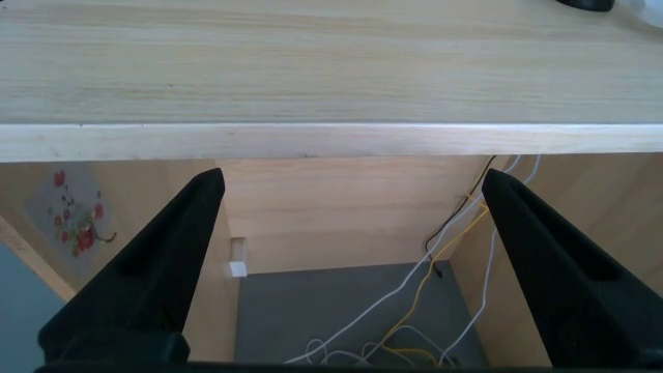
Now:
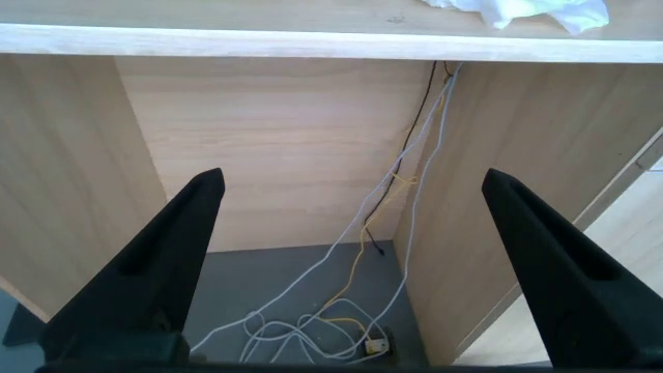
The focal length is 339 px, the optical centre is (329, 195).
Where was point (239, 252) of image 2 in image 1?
[291, 276]
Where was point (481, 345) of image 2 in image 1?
out of view
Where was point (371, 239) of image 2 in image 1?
[431, 261]
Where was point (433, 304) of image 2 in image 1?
[512, 334]
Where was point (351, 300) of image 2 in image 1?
[416, 328]
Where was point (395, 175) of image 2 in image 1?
[469, 196]
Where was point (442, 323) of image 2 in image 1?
[526, 357]
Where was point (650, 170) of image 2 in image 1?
out of view
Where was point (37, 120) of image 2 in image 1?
[153, 163]
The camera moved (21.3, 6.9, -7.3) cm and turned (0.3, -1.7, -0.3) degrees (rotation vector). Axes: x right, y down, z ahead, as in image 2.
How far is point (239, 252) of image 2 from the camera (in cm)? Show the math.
In image 1: (291, 276)
Lens distortion: small
Corrected for the turn = (291, 276) rotated by (-0.3, 1.7, 0.3) degrees = (301, 277)
Parallax in x = 301 - 239 = 62 px
Pixels from centre = 301 - 329 = -28 px
Depth = (focal length · move right - pixels from centre · move ahead) / parallax = (339 · 21.3 - (-28) · (-7.3)) / 62 = (7220.7 - 204.4) / 62 = 7016.3 / 62 = 113.2 cm
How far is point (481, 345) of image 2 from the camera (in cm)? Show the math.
In image 1: out of view, so can't triangulate
Estimated depth ≈ 76.4 cm
